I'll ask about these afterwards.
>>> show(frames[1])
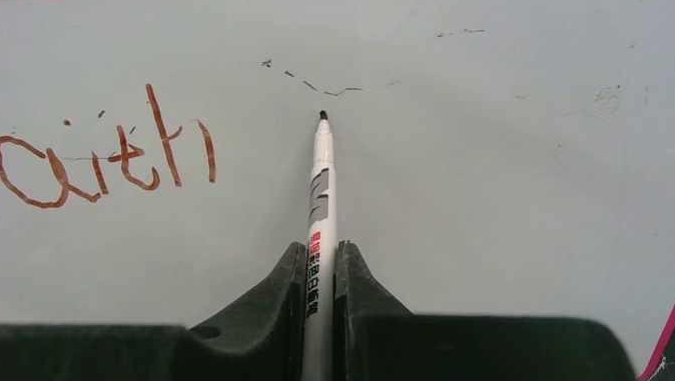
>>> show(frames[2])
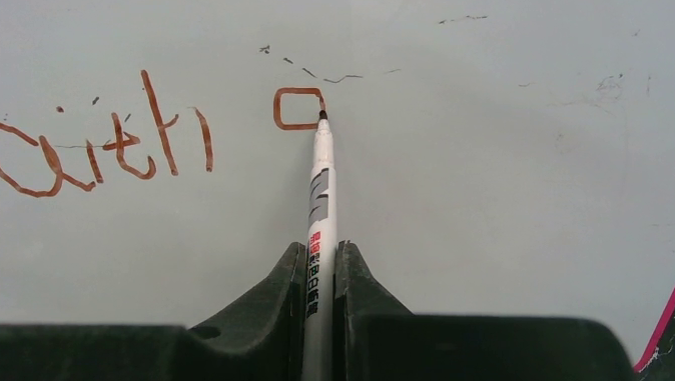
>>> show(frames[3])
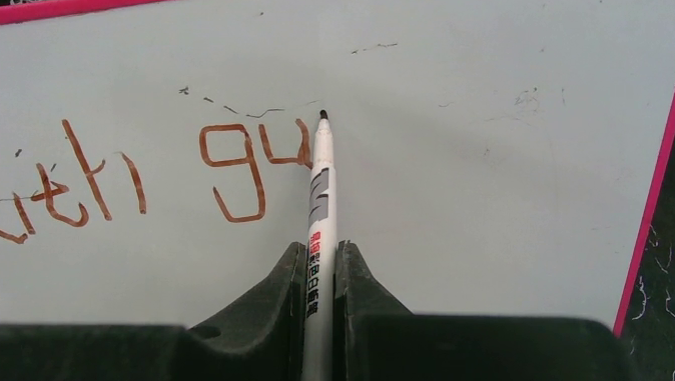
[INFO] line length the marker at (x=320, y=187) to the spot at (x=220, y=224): 7 cm
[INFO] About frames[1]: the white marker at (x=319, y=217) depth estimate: 15 cm
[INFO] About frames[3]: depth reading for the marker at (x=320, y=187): 16 cm
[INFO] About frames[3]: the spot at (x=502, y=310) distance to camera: 26 cm
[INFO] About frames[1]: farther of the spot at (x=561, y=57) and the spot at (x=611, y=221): The spot at (x=611, y=221)
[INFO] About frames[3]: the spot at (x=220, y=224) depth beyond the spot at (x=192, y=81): 3 cm
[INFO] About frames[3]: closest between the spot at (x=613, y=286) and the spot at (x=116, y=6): The spot at (x=116, y=6)
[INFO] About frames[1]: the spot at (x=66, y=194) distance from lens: 21 cm
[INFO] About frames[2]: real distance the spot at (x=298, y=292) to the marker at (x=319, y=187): 6 cm
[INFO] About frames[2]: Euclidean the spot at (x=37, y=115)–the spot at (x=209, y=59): 8 cm
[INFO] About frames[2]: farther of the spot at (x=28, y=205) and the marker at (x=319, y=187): The spot at (x=28, y=205)
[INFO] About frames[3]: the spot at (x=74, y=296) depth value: 22 cm
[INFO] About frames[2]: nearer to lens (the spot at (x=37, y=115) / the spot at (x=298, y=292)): The spot at (x=298, y=292)
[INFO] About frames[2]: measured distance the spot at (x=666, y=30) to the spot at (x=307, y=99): 16 cm
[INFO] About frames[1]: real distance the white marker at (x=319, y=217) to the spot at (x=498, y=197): 11 cm
